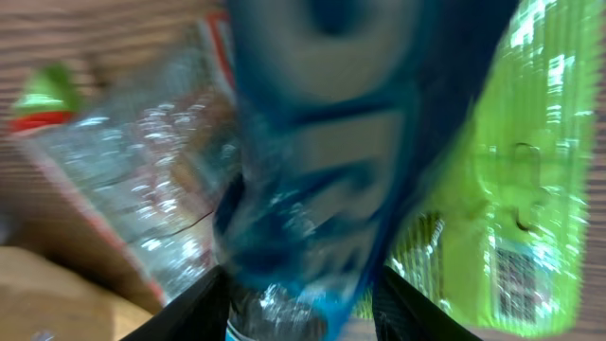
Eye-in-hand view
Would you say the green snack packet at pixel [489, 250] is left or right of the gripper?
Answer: right
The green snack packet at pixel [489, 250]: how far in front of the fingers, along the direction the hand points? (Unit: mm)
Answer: 8
